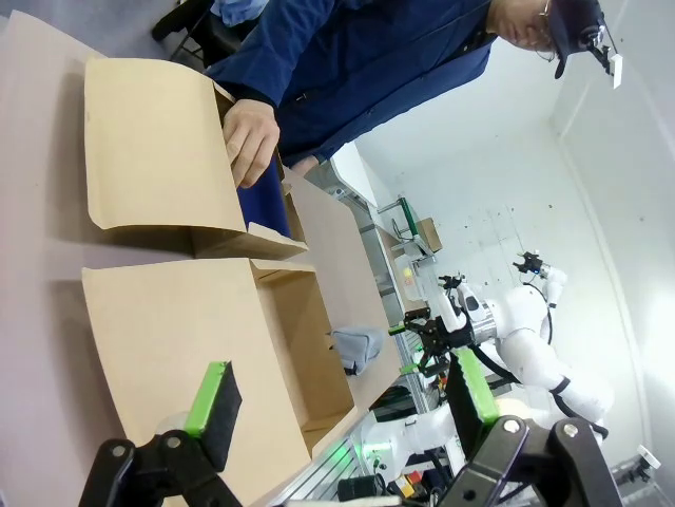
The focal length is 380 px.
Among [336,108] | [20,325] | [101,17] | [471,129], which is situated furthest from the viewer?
[471,129]

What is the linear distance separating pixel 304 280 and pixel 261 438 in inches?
11.46

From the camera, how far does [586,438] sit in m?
0.078

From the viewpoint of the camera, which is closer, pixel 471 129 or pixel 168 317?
pixel 168 317

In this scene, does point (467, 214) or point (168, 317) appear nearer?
point (168, 317)

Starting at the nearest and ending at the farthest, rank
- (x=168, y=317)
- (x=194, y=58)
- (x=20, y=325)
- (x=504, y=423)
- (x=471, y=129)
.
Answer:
(x=504, y=423) < (x=20, y=325) < (x=168, y=317) < (x=194, y=58) < (x=471, y=129)

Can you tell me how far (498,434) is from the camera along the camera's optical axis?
0.087 m

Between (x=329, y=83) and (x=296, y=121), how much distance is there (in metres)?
0.124

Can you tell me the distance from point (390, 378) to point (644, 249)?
2.899 meters

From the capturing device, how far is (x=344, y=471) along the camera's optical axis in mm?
886

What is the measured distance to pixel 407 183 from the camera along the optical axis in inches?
147.53

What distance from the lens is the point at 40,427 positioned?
0.207 meters

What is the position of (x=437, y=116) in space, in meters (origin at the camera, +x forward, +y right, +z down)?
(3.017, 0.845, -1.203)

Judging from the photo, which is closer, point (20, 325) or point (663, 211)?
point (20, 325)

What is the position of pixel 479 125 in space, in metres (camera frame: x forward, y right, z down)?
(3.244, 1.319, -1.242)

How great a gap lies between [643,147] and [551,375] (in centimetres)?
276.9

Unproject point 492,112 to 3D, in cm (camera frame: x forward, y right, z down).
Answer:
(309.9, 140.0, -132.4)

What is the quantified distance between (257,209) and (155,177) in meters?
0.212

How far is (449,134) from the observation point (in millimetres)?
3279

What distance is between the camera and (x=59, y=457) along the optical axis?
21.0 centimetres

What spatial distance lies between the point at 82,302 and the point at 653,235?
3518mm

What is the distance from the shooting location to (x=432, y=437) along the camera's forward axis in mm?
975

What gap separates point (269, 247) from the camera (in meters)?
0.523
